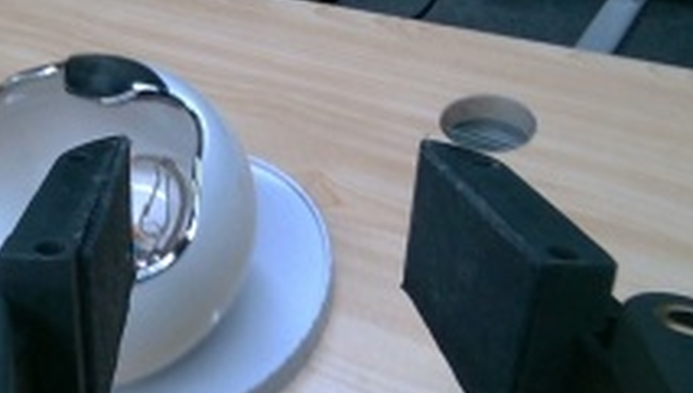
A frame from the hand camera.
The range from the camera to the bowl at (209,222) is 23.4 centimetres.
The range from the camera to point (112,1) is 52.8 centimetres.
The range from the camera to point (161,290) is 22.4 centimetres.
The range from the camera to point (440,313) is 10.0 centimetres.
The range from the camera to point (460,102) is 42.1 centimetres.
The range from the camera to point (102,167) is 9.2 centimetres.
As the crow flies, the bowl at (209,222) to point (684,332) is 17.7 centimetres.
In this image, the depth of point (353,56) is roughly 45.7 centimetres.
